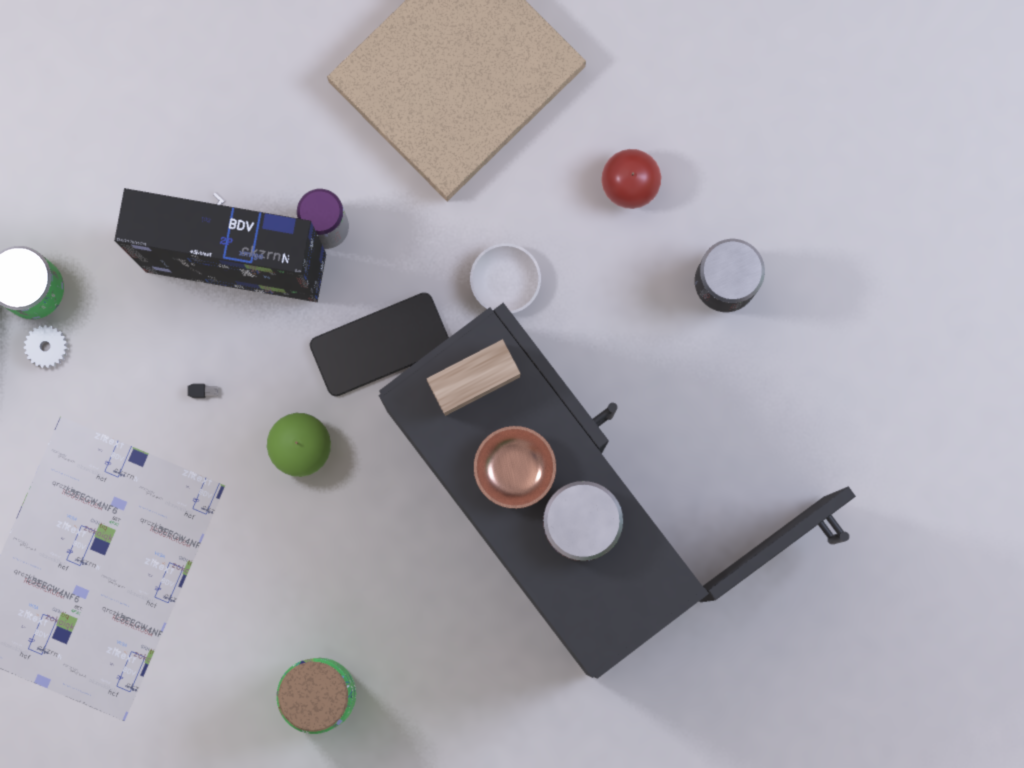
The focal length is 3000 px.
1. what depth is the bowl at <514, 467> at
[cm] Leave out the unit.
324
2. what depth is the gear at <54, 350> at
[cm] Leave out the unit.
350
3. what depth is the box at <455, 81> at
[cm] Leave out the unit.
350
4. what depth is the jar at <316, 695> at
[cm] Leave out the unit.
335
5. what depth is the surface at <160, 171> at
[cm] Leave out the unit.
353
